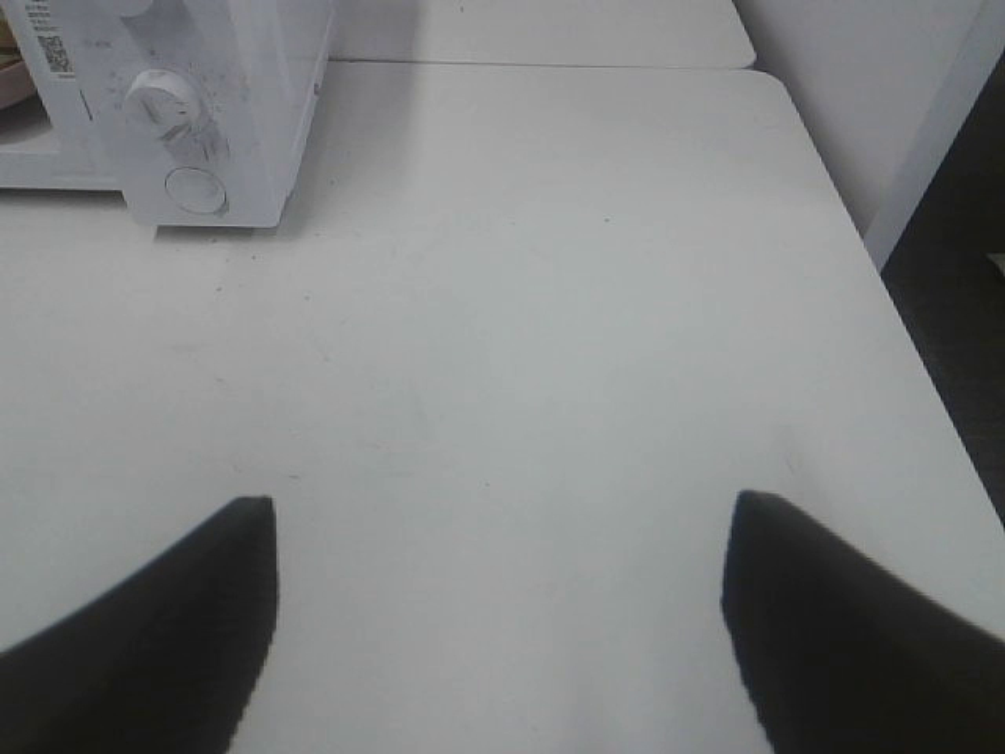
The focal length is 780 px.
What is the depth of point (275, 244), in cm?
52.7
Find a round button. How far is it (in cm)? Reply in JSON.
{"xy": [197, 189], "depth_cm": 48.9}
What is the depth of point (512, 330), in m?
0.478
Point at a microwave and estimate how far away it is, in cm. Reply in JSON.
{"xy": [173, 102], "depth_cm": 42.8}
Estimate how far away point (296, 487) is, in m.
0.401
